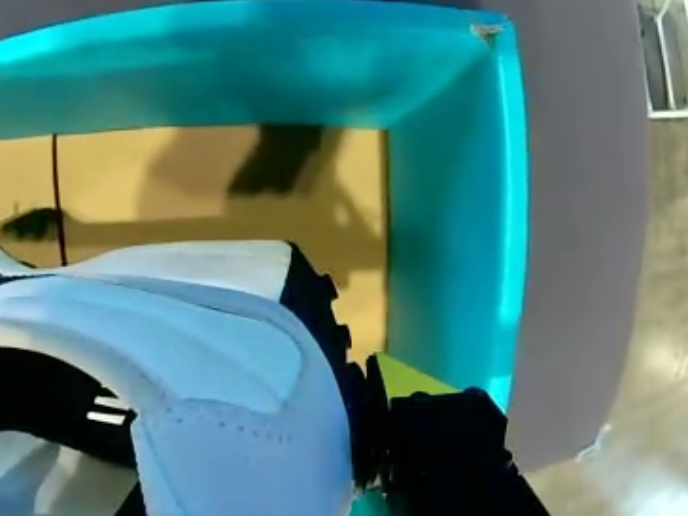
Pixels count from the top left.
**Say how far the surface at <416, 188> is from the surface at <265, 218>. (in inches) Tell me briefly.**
roughly 3.7 inches

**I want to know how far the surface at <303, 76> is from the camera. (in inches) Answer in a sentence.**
I'd say 5.1 inches.

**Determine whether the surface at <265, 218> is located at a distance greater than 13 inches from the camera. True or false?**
false

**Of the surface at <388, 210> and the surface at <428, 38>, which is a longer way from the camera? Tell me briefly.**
Probably the surface at <388, 210>.

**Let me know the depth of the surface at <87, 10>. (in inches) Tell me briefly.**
7.3 inches, roughly.

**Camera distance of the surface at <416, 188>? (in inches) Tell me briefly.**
Close to 7.2 inches.

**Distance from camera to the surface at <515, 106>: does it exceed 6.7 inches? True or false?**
false

